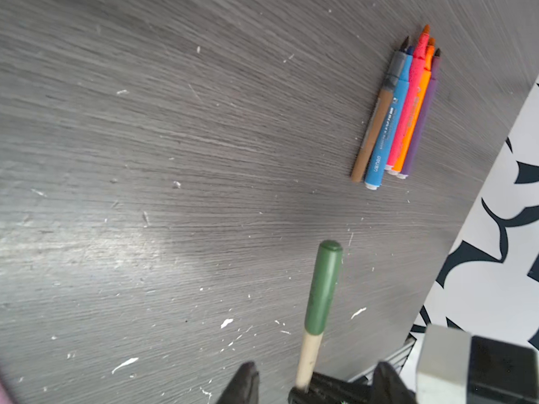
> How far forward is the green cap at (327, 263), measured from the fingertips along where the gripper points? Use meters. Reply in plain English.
Depth-wise, along the approach, the green cap at (327, 263) lies in front of the fingers by 0.062m.
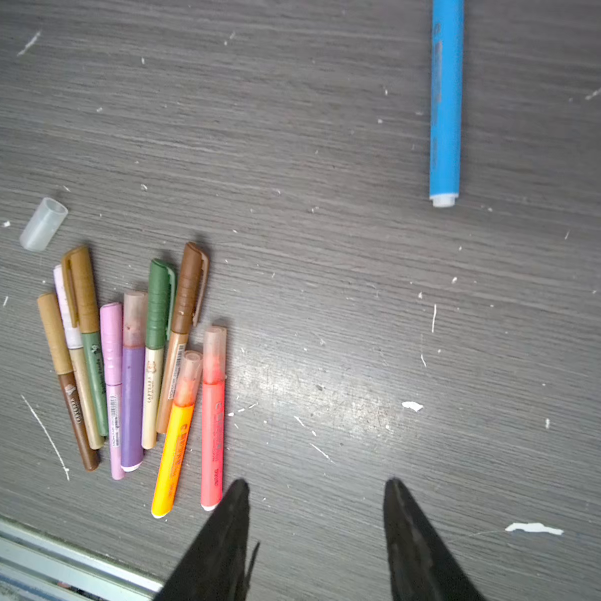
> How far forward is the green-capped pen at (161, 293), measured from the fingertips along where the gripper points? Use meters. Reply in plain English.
Depth-wise, along the approach, the green-capped pen at (161, 293) lies in front of the fingers by 0.146m.
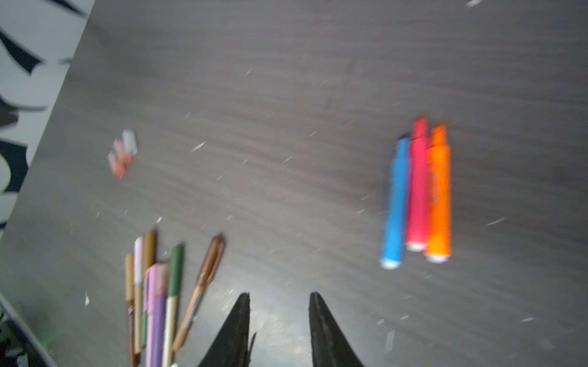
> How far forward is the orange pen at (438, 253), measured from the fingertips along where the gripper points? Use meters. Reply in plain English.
Depth-wise, along the approach, the orange pen at (438, 253) lies in front of the fingers by 0.073m.
